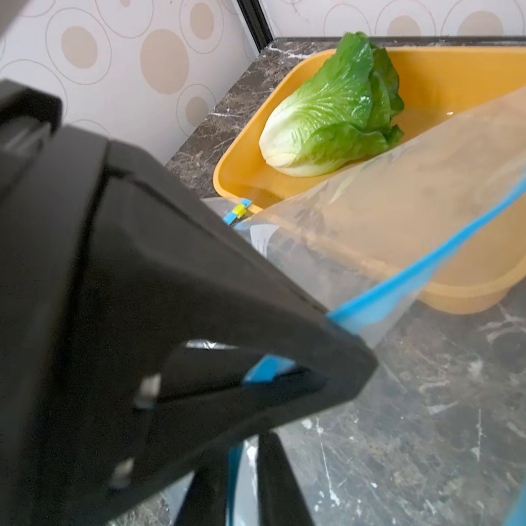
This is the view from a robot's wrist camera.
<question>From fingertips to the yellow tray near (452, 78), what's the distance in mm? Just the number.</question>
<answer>433</answer>
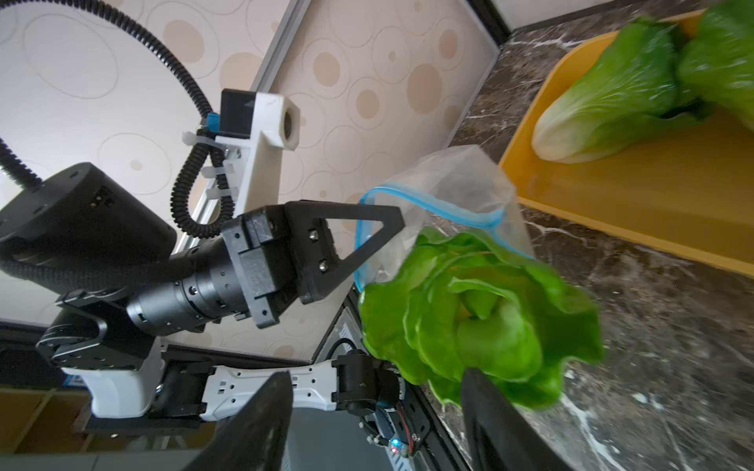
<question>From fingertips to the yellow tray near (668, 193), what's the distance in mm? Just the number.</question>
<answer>420</answer>
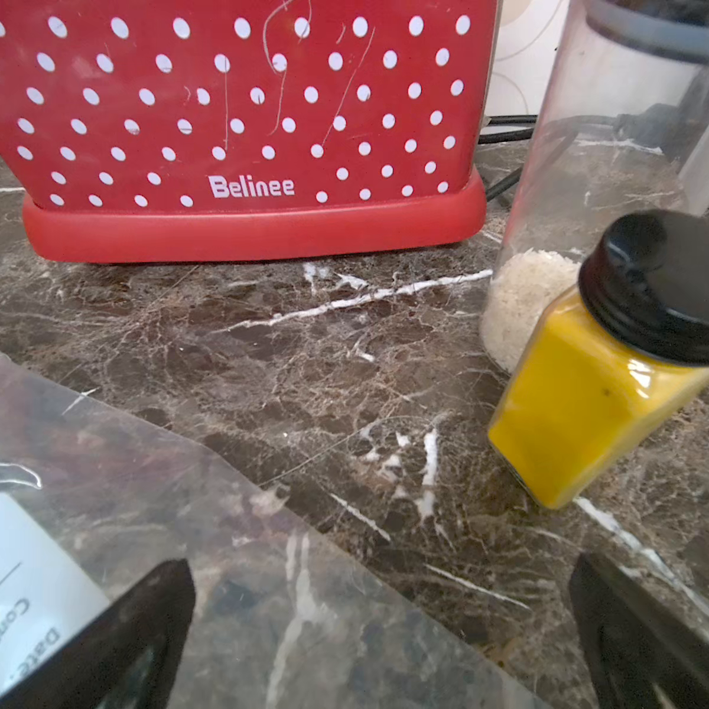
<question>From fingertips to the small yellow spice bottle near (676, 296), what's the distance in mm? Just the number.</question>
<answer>94</answer>
